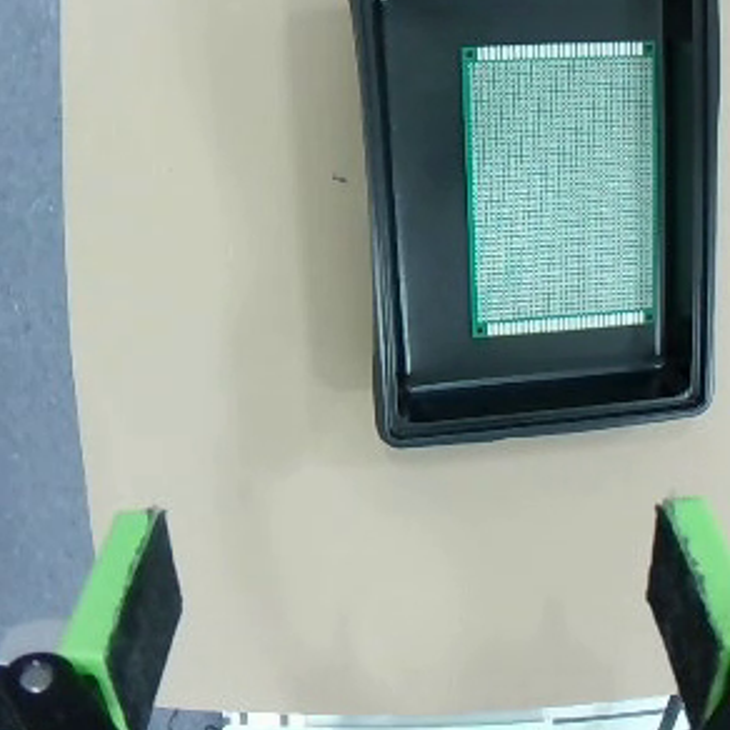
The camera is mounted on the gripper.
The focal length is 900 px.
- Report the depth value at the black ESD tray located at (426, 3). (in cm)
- Roughly 33.8 cm.
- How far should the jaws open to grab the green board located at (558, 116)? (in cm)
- Close to 7.9 cm.
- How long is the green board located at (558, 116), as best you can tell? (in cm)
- 11.9 cm or so.
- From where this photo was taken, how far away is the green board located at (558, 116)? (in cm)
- Roughly 35.3 cm.
